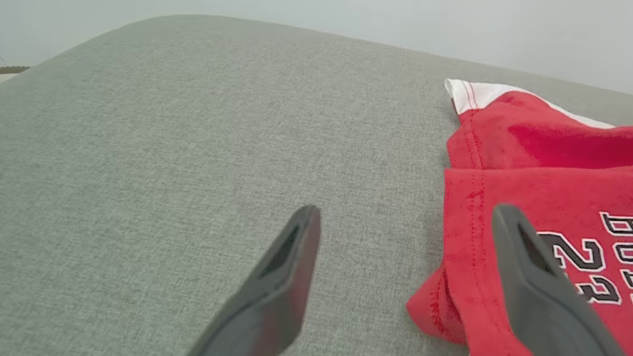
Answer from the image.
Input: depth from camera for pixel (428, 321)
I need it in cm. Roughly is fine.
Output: Approximately 16 cm.
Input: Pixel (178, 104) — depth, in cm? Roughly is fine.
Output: Approximately 30 cm.
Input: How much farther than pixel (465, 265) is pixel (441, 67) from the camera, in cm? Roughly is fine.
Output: Approximately 21 cm.
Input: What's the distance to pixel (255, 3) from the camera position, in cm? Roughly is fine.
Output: Approximately 61 cm.
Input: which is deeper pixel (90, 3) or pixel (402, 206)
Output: Pixel (90, 3).
